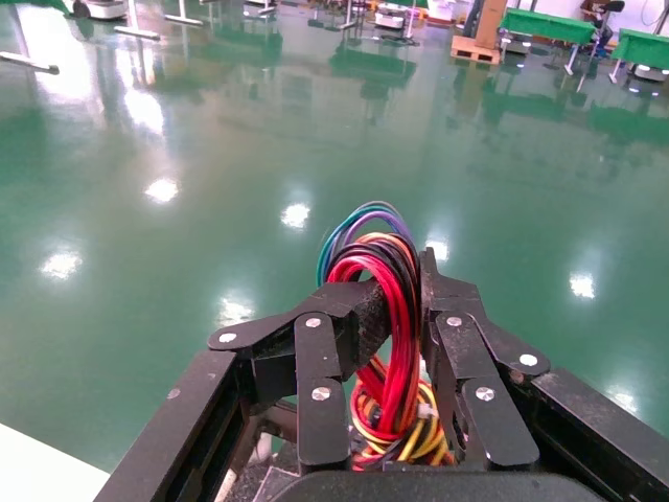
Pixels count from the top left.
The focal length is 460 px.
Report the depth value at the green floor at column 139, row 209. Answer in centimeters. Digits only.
223.4

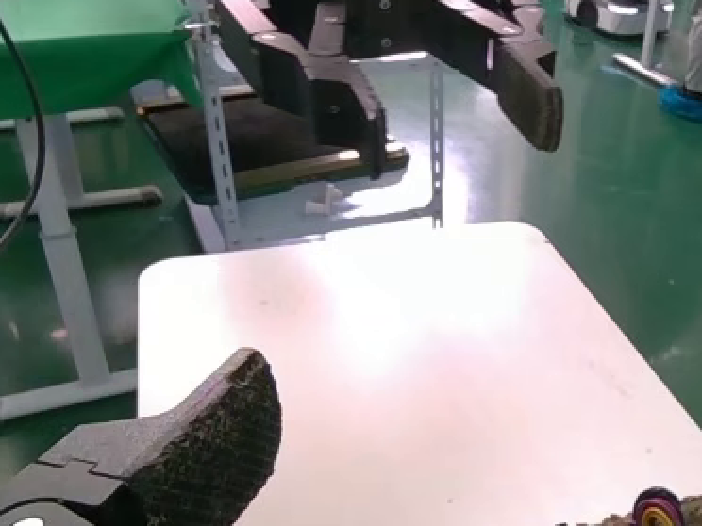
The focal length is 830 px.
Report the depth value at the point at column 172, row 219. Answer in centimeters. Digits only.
270.3

